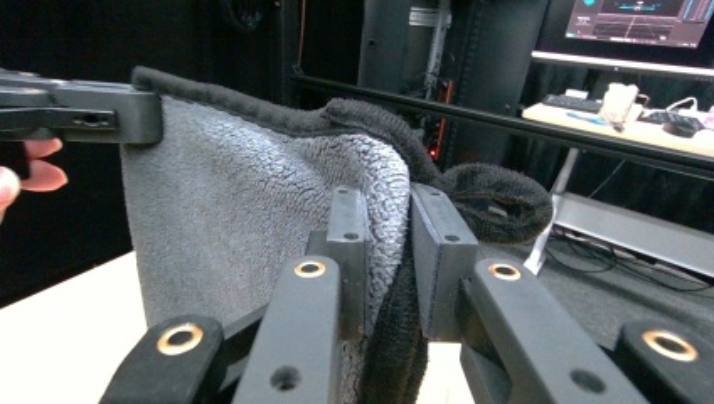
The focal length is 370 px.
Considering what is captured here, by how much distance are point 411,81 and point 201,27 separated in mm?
1063

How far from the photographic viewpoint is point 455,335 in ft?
0.255

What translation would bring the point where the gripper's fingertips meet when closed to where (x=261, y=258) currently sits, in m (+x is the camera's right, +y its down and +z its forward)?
(-0.046, 0.016, 0.032)

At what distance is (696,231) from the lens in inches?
48.88

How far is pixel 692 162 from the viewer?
0.798 meters

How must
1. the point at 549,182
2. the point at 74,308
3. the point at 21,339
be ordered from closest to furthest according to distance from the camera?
the point at 21,339 < the point at 74,308 < the point at 549,182

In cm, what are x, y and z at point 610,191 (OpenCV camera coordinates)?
(112.8, -4.7, 161.3)

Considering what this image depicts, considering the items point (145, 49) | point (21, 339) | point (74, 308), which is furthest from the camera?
point (145, 49)

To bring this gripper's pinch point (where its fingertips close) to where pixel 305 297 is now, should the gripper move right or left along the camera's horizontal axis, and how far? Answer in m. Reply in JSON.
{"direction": "left", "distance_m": 0.017}

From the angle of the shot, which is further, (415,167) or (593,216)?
(593,216)

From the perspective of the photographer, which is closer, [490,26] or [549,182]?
[490,26]

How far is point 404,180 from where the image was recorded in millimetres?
96

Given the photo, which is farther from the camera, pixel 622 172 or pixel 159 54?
pixel 622 172

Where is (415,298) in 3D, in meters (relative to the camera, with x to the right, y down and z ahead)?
(0.014, 0.023, 0.088)

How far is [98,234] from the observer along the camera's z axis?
1105 millimetres

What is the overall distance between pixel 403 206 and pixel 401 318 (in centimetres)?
2.8

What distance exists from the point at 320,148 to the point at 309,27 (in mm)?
1520

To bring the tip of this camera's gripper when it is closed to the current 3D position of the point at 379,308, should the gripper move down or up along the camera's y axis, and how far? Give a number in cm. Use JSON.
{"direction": "down", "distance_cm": 1.9}

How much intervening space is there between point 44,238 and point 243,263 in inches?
45.26

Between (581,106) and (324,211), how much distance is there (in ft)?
4.360

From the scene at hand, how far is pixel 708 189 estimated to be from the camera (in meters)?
1.446

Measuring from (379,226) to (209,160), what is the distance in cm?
9.8

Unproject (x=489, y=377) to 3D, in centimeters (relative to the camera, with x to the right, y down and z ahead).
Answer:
(2.3, 3.0, 6.2)

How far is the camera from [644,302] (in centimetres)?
145.3

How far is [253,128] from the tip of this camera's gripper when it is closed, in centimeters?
6.8

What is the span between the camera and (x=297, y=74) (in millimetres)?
1427

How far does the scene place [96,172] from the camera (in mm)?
1046
